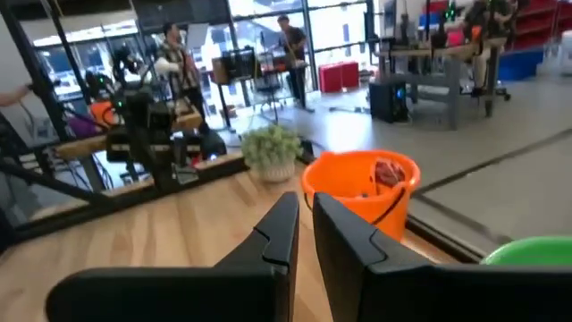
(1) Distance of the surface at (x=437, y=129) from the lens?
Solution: The surface at (x=437, y=129) sits about 325.9 cm away.
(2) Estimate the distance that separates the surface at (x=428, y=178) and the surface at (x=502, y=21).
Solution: That's roughly 237.3 cm.
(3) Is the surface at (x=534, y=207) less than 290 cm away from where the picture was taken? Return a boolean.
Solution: true
